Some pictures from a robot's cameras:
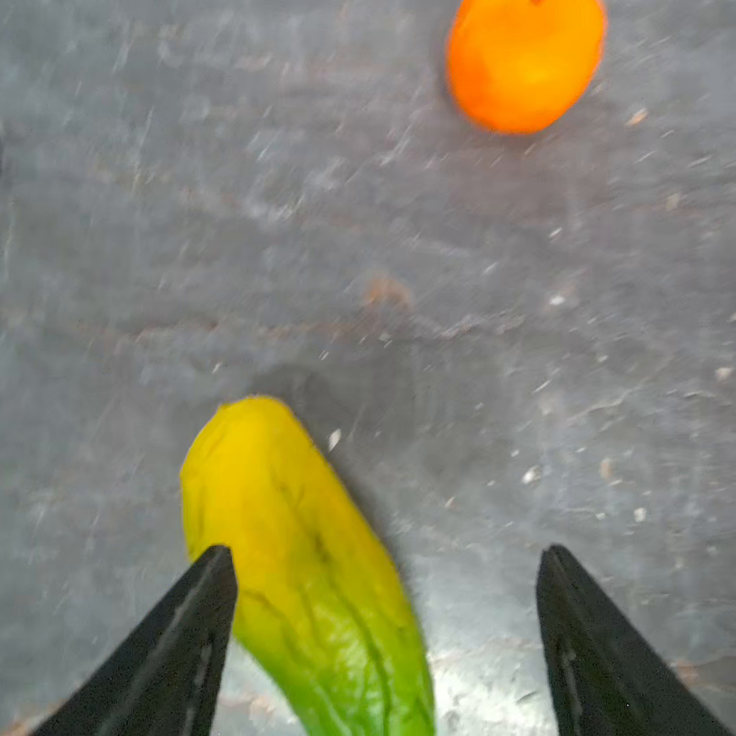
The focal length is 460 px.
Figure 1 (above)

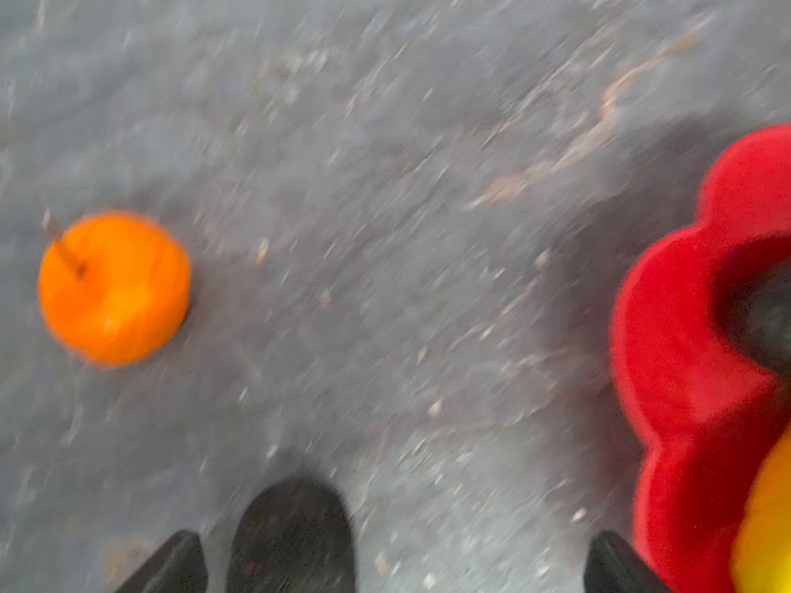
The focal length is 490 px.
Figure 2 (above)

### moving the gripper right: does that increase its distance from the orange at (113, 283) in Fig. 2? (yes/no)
Yes

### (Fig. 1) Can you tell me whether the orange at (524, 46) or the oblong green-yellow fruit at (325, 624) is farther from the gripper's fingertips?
The orange

